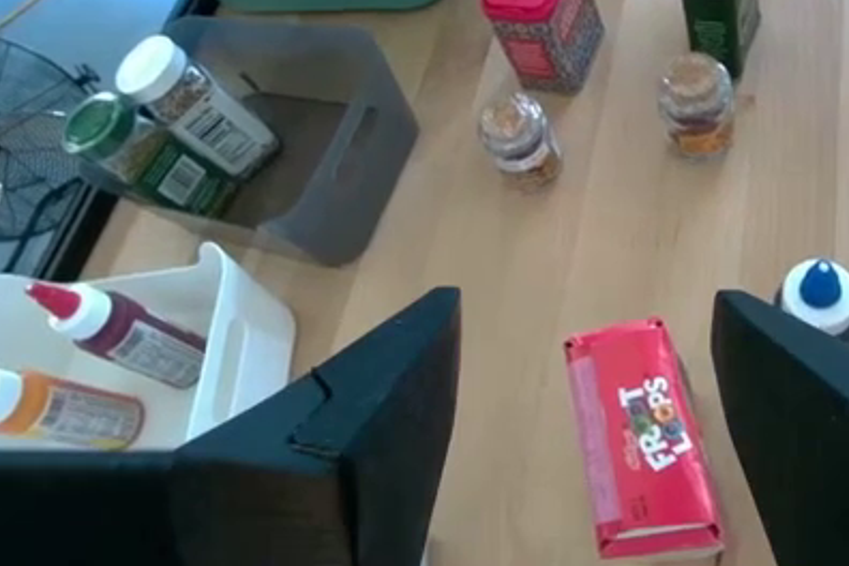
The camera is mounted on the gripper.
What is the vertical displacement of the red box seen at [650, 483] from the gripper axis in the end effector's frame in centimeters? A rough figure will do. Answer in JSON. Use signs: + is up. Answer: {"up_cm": -11}
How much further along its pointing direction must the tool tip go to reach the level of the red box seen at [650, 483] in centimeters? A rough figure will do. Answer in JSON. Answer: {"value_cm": 8}
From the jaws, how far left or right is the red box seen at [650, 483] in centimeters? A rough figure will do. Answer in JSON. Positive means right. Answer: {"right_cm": 3}
